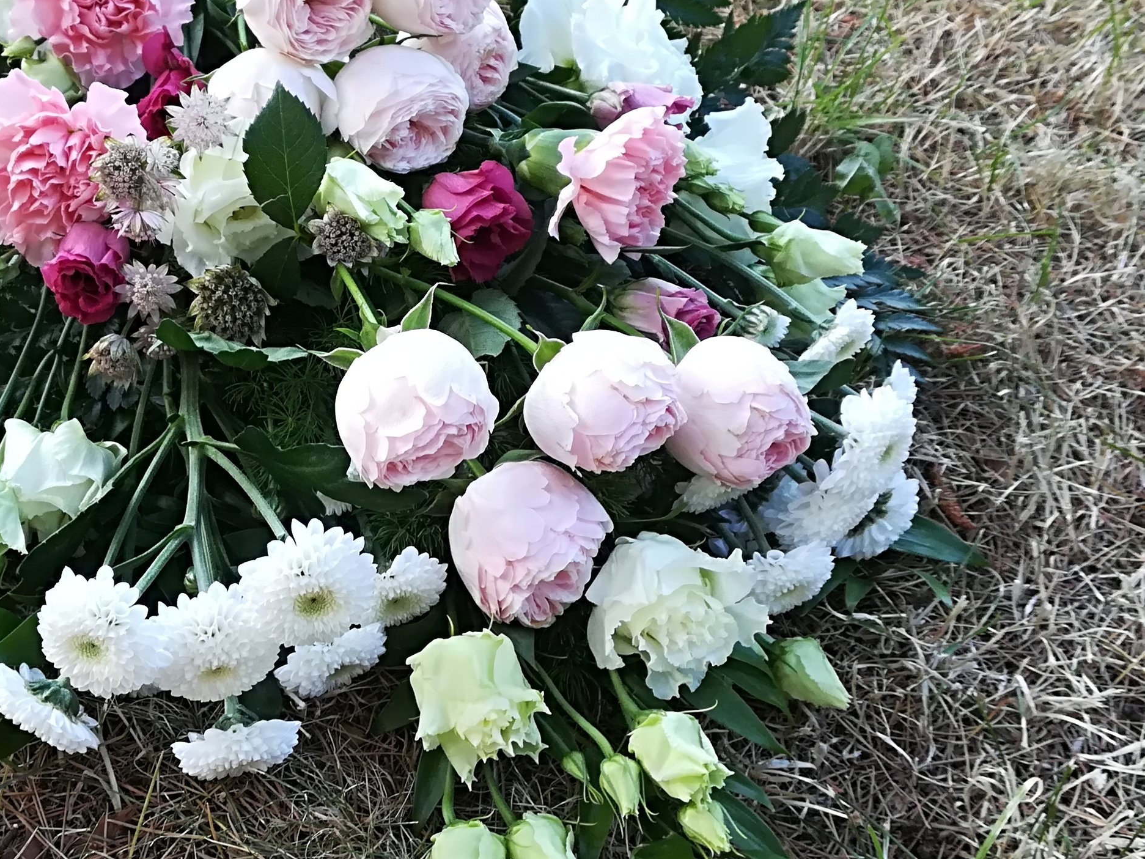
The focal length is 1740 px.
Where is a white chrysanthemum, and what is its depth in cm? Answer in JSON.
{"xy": [312, 584], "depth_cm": 58.0}
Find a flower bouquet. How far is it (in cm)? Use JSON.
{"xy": [354, 332], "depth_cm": 63.4}
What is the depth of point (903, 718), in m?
0.685
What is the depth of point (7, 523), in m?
0.623
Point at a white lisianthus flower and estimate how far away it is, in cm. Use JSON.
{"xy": [672, 610], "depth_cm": 59.8}
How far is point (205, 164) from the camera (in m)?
0.632
